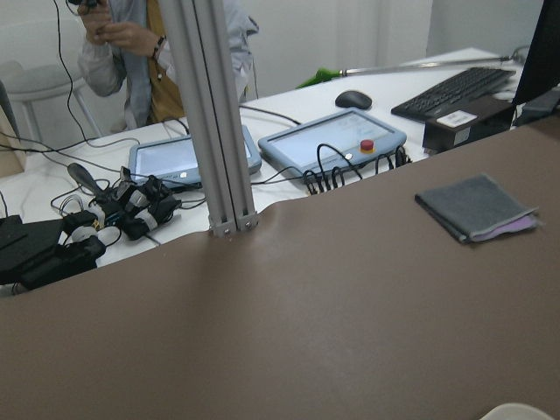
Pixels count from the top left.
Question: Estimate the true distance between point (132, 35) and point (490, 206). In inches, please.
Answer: ~41in

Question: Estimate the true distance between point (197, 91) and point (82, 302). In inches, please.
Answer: ~12in

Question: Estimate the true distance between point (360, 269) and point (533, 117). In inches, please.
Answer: ~28in

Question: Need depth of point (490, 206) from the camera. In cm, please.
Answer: ~58cm

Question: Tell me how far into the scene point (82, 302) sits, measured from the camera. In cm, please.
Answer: ~51cm

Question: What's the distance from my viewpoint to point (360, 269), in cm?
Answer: ~51cm

